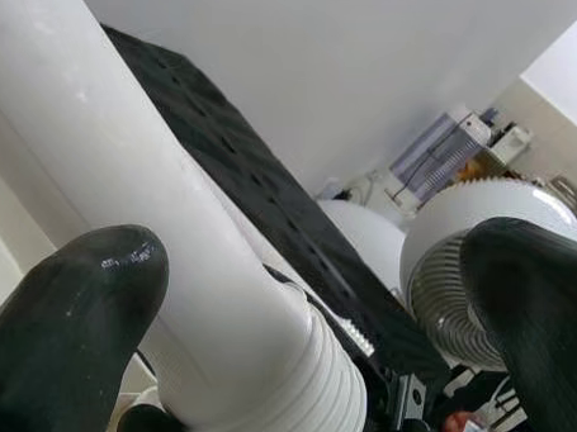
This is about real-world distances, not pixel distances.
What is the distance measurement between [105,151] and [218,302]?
0.136 ft

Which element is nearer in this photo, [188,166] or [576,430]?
[576,430]

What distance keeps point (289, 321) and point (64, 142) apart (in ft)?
0.214

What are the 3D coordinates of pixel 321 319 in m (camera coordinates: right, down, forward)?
(0.009, 0.027, 0.136)

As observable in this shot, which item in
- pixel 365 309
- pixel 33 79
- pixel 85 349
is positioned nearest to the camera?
pixel 85 349

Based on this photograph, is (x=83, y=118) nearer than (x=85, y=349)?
No

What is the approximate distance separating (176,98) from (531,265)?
0.621 meters

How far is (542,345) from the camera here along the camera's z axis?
8.0 centimetres

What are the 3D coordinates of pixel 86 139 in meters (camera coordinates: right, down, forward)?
(-0.042, -0.016, 0.106)

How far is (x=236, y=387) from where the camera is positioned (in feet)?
0.404

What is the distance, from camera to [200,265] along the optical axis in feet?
0.378

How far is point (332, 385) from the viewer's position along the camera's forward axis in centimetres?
12.9

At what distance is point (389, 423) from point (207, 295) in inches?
3.57

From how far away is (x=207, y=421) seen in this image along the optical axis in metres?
0.127

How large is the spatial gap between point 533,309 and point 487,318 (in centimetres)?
1.4

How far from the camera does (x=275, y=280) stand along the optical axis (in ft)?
0.431

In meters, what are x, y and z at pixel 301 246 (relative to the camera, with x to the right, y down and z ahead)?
(0.014, 0.034, 0.589)

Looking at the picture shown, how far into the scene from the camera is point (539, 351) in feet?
0.263

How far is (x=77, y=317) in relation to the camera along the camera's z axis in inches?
2.63

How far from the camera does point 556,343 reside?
0.076 meters

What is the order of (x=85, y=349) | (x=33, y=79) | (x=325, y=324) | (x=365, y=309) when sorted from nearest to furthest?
(x=85, y=349)
(x=33, y=79)
(x=325, y=324)
(x=365, y=309)

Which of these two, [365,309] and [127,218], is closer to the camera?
[127,218]
